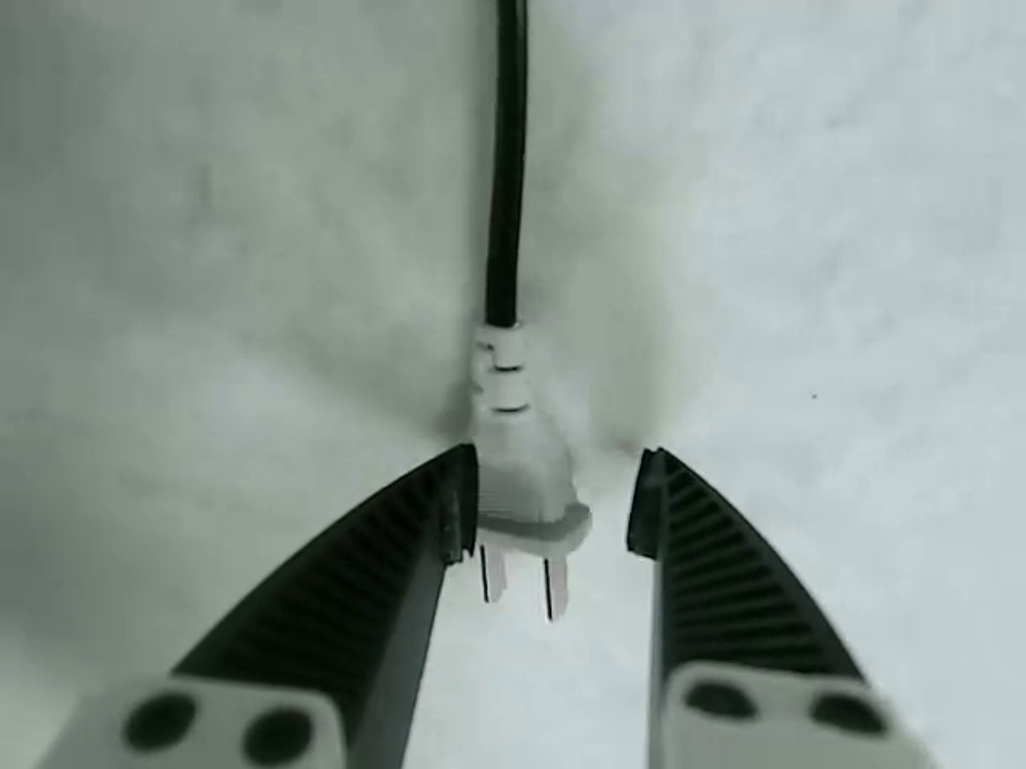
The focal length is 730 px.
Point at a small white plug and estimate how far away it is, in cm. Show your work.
Location: (533, 513)
Opposite edges: (479, 475), (572, 469)
Span in the image = sqrt((572 - 479)^2 + (475 - 469)^2) = 93 px
Physical span ≈ 1.6 cm
Depth = focal length * physical span / span in the image = 730 * 1.6 / 93 = 12.6 cm
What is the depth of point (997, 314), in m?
0.111
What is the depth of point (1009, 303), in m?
0.110
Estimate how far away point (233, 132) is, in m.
0.103
